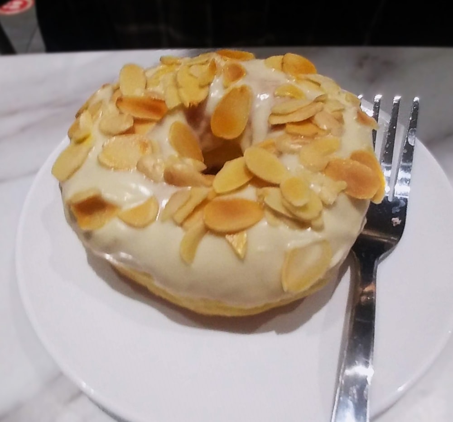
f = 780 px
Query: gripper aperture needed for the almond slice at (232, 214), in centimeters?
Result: 0.9 centimeters
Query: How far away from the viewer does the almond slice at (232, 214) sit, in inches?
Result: 8.4 inches
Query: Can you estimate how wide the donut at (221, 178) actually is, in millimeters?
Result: 93 millimeters
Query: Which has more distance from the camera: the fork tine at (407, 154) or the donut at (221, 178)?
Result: the fork tine
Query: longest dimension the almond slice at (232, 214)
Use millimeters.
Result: 16 millimeters
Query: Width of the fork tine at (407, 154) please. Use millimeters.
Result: 3 millimeters
